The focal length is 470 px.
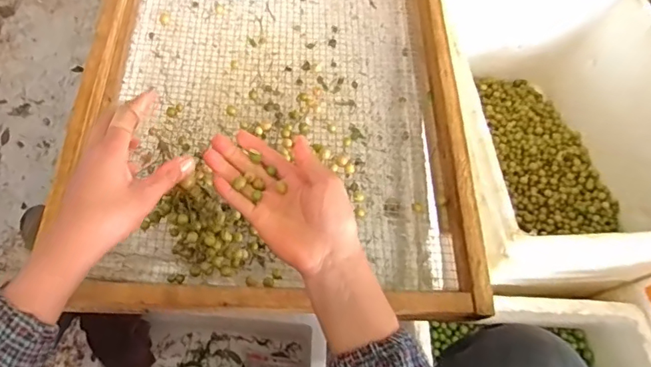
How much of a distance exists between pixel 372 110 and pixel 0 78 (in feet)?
3.035

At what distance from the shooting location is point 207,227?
0.499 m

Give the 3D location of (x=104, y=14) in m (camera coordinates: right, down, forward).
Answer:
(-0.302, -0.230, 0.588)

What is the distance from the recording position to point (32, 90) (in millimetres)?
1013

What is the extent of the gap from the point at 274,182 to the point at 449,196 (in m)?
0.235

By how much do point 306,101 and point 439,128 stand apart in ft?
0.565

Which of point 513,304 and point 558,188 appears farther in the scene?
point 558,188

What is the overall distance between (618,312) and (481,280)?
37.0cm

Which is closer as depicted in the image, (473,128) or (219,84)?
(219,84)

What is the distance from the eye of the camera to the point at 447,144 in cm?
60.4

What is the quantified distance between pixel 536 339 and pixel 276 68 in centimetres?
46.8

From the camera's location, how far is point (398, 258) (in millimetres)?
587

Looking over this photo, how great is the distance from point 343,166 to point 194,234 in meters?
0.204

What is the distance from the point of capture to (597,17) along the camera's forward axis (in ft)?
3.033

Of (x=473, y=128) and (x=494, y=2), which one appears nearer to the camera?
(x=473, y=128)

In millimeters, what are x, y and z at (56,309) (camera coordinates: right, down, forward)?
(-206, 96, 337)

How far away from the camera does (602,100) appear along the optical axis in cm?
99.5

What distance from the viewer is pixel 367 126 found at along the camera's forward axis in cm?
67.6

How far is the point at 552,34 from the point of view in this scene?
0.976m

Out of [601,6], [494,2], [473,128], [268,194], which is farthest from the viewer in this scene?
[494,2]

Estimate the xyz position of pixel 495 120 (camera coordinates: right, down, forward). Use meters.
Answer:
(0.346, -0.136, 1.058)

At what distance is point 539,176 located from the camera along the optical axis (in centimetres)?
101.1

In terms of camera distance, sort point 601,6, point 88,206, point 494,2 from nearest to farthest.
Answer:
1. point 88,206
2. point 601,6
3. point 494,2
